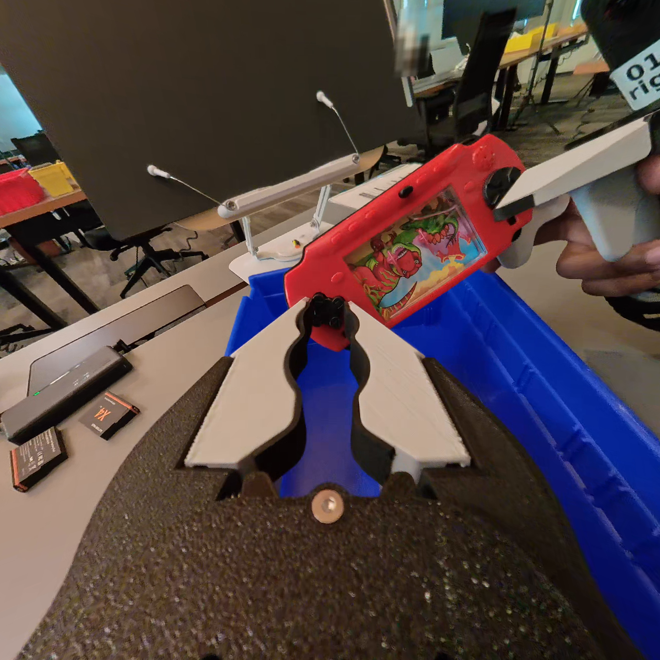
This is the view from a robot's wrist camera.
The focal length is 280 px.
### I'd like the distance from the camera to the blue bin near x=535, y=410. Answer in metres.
That's 0.182 m.

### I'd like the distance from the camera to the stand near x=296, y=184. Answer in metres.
That's 0.366 m.

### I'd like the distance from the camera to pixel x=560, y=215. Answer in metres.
That's 0.192 m.

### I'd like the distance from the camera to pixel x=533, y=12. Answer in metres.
That's 3.187 m.

